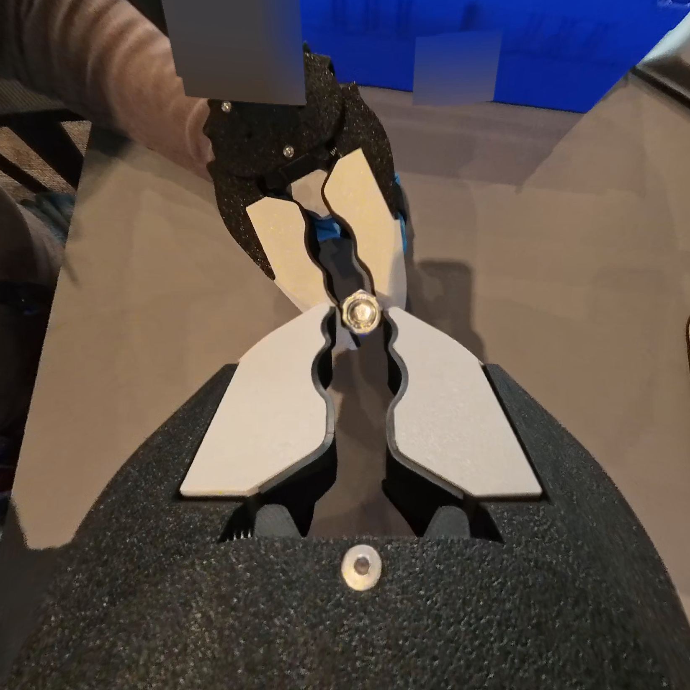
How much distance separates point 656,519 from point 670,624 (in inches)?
10.76

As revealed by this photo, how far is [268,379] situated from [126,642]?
2.13 inches

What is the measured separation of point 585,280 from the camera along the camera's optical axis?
26.5cm

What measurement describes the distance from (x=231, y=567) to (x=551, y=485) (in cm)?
5.7

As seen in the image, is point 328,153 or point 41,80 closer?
point 328,153

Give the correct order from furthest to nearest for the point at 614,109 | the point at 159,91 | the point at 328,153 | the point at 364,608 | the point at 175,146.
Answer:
the point at 614,109, the point at 175,146, the point at 159,91, the point at 328,153, the point at 364,608

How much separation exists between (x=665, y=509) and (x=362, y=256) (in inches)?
11.16

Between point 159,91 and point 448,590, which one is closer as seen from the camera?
point 448,590

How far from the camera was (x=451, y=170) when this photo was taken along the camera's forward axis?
0.284 m

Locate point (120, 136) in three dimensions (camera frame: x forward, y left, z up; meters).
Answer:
(0.299, 0.195, 0.183)

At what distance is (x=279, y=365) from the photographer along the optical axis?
9.5cm

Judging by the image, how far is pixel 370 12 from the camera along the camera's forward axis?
0.763 ft

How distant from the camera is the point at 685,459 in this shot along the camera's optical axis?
0.240 meters

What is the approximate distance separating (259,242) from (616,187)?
1.019ft

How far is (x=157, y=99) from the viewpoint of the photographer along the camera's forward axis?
24.7 centimetres

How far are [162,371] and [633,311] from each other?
1.216 ft

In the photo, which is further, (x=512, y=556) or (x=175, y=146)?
(x=175, y=146)

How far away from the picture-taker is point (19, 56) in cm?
26.4

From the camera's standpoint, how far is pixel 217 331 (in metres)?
0.264

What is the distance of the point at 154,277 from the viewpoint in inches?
10.69

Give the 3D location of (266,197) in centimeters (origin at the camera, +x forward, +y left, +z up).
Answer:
(18.3, 4.2, 8.1)

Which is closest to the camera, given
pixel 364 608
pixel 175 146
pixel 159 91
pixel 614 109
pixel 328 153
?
pixel 364 608

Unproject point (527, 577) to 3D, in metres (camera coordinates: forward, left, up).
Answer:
(0.047, -0.026, -0.032)
